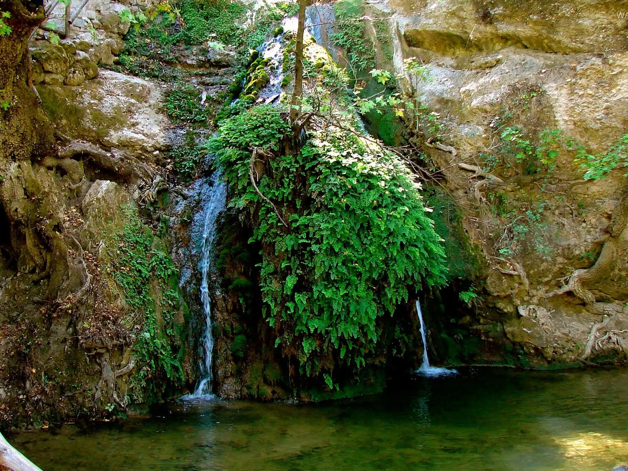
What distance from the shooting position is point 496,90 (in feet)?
32.3

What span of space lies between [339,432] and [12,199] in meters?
6.32

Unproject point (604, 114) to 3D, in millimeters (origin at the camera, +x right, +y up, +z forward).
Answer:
(5928, 2486, 8950)

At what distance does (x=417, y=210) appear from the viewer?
730 centimetres

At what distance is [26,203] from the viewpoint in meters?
7.01

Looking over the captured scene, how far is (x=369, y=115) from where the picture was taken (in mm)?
11059

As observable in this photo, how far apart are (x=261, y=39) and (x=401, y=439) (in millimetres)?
11703

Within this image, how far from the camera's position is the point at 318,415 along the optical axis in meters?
6.55

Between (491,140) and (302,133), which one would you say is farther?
(491,140)

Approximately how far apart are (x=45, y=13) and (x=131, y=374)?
5592mm

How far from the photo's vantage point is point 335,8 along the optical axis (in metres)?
12.8

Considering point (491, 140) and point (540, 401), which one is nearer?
point (540, 401)

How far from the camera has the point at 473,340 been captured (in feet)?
30.4

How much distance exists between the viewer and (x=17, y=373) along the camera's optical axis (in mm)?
6193

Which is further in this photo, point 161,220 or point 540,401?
point 161,220

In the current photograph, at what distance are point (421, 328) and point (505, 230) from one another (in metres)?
2.76

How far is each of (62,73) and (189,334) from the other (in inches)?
263

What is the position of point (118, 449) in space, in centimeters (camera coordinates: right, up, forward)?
(-241, -263, 523)

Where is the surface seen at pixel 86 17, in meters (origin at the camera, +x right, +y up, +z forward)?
(-6.14, 5.88, 11.41)

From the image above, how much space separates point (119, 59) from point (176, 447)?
10.5 m

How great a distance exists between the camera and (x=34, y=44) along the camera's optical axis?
30.1ft
